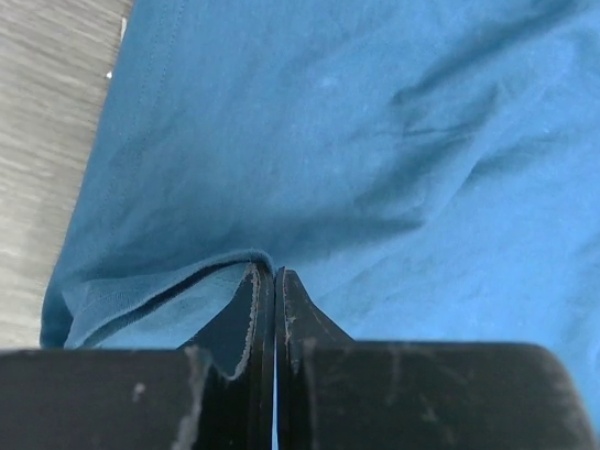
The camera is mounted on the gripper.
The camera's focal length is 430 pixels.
point (385, 172) or point (115, 96) nearer to camera Answer: Going with point (115, 96).
Please report the distance between the lens and point (467, 314). Use millimetres. Roughly is fine. Answer: That's 268 mm.
How long would a straight line from point (443, 86) to point (183, 332) be, in millimetres? Roughly is fine. Answer: Around 176 mm, point to point.
So how far away from us is point (515, 240) in this picture, in millimetres? Roughly is fine. Answer: I'd say 267 mm.
